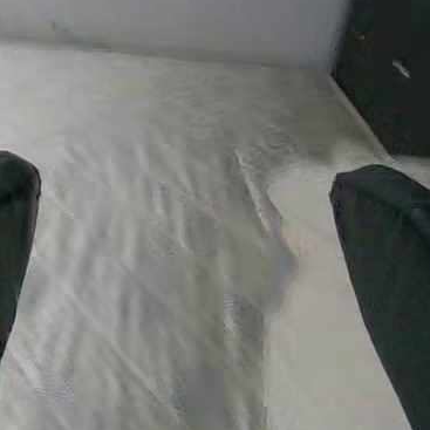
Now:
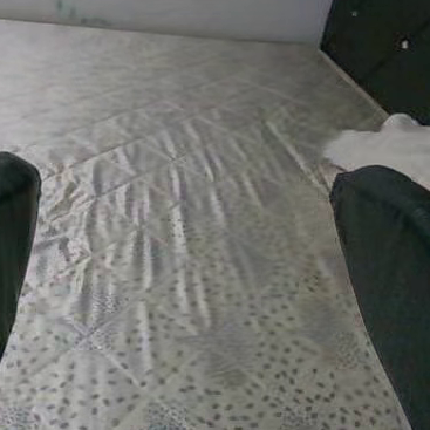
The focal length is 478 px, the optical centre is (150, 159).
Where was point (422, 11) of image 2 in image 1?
[416, 30]
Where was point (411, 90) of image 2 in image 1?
[404, 120]
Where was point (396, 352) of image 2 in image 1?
on the gripper
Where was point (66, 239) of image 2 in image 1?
out of view
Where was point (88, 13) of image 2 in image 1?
[83, 34]
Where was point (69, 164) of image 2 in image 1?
hidden
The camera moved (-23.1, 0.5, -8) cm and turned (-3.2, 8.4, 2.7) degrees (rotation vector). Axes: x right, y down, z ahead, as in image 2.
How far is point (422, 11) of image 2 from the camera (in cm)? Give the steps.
Same point in image 1: (416, 30)
Lens distortion: small
With the camera's turn undone = (416, 30) rotated by (3.2, -8.4, -2.7) degrees = (328, 0)
Disparity in x = 328 - 422 = -94 px
Pixels from centre = 328 - 150 = 178 px
Depth = (focal length * move right - pixels from centre * move ahead) / disparity = (478 * (-23.1) - 178 * (-8)) / (-94) = (-11041.8 - (-1424)) / (-94) = -9617.8 / (-94) = 102.3 cm
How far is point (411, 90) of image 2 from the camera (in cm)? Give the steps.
Same point in image 1: (404, 120)
Lens distortion: small
With the camera's turn undone = (404, 120) rotated by (3.2, -8.4, -2.7) degrees = (319, 87)
Disparity in x = 319 - 411 = -92 px
Pixels from centre = 319 - 150 = 169 px
Depth = (focal length * move right - pixels from centre * move ahead) / disparity = (478 * (-23.1) - 169 * (-8)) / (-92) = (-11041.8 - (-1352)) / (-92) = -9689.8 / (-92) = 105.3 cm
